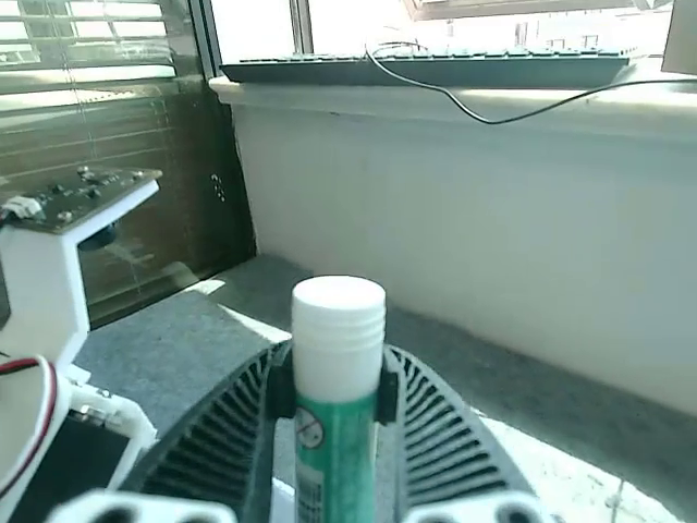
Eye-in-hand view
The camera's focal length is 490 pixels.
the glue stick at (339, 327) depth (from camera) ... 109mm
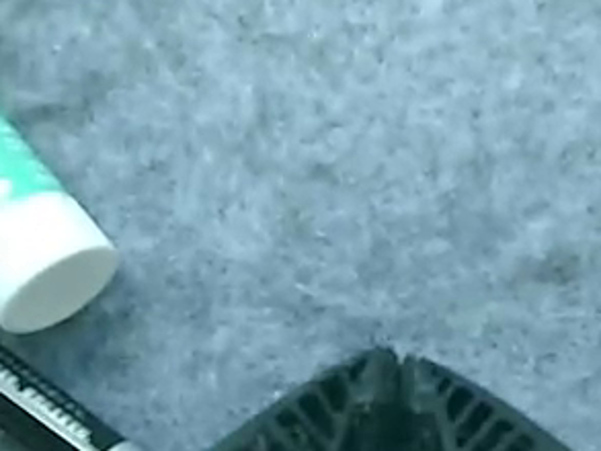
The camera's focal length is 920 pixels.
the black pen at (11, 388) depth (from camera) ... 151mm
